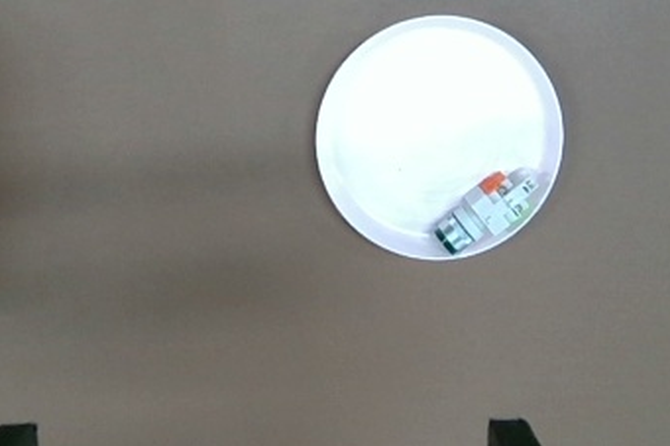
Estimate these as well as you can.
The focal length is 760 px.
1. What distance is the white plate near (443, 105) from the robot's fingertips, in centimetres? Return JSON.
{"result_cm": 44.1}
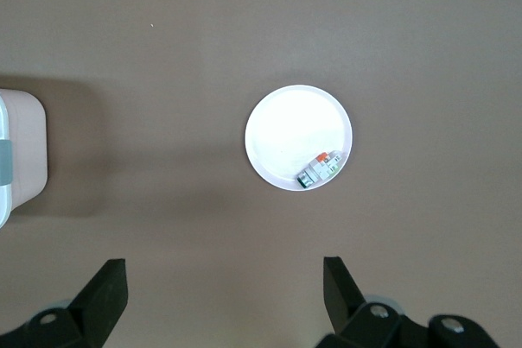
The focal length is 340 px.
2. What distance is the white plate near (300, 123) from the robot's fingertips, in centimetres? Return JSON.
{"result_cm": 44.6}
